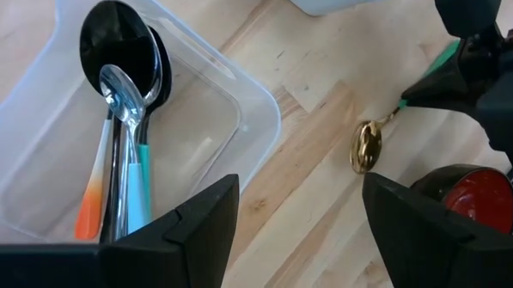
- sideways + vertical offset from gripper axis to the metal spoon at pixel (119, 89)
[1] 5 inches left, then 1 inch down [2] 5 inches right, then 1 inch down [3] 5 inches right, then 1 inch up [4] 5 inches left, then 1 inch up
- 4
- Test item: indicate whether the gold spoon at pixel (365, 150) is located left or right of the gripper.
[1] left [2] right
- 2
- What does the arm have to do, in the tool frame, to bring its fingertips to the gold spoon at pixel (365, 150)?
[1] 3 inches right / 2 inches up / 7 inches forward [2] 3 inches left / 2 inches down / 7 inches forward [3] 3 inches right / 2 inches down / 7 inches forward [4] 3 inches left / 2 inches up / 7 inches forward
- 3
